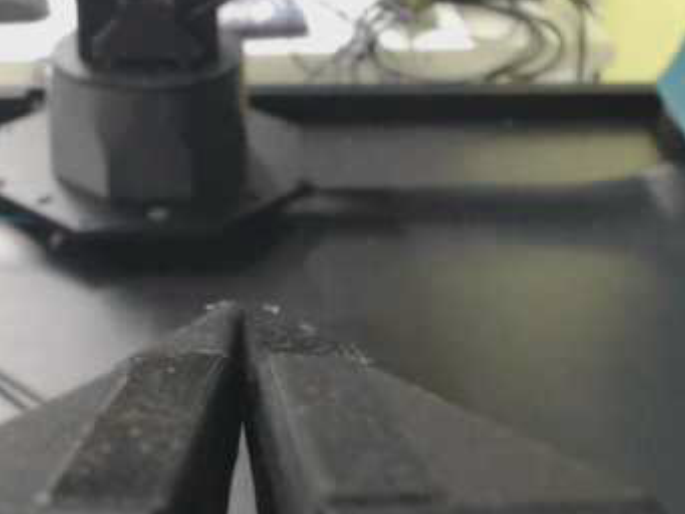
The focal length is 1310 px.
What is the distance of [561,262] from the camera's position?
2.156 ft

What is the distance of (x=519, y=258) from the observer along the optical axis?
2.159 feet

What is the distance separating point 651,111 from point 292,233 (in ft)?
0.913

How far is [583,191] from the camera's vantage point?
0.726 meters

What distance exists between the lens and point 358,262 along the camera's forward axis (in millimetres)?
641

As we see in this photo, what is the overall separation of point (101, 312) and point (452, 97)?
0.300 metres

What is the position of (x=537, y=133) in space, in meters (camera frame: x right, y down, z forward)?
(0.115, -0.073, 0.787)

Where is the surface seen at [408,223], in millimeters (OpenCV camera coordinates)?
(34, -17, 679)

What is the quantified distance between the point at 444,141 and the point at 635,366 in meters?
0.231

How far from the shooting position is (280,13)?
1049mm

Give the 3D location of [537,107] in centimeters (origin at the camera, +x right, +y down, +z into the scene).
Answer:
(11.7, -9.0, 80.7)

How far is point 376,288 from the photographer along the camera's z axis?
62.2 centimetres

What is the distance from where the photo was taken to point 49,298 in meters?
0.591

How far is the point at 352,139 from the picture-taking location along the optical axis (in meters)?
0.762

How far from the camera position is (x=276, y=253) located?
2.104ft
